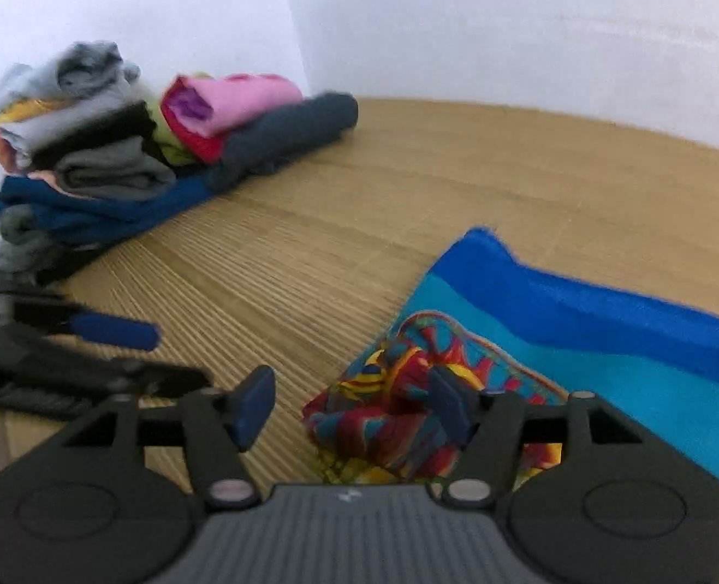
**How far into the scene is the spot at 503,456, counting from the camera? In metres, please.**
0.070 m

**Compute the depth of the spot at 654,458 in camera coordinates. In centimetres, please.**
6.0 cm

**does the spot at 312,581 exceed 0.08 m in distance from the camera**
nope

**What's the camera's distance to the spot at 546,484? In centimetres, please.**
5.8 cm

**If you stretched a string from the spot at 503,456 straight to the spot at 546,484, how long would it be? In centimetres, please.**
1.3 cm

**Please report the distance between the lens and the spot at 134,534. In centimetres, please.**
4.5 cm

